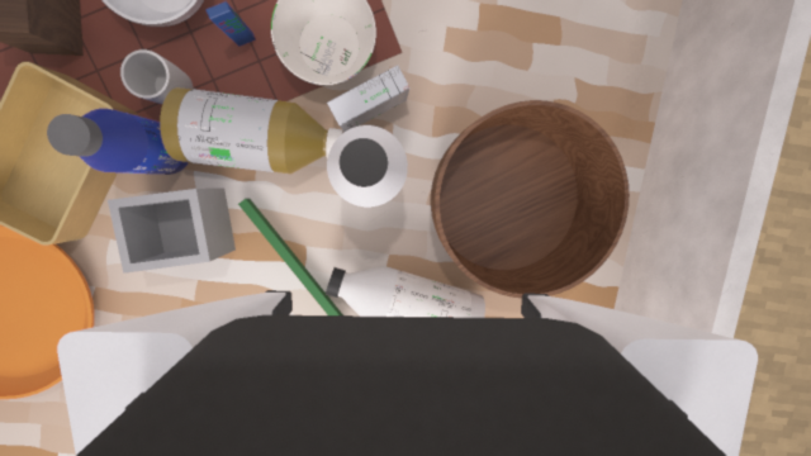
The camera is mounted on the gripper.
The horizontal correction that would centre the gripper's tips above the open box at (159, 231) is 8.5 inches.
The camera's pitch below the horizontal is 83 deg.
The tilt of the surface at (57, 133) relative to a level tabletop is 0 deg.
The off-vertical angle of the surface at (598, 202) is 4 deg.
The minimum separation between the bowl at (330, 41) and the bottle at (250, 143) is 0.9 inches.
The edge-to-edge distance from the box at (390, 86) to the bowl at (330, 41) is 0.5 inches.
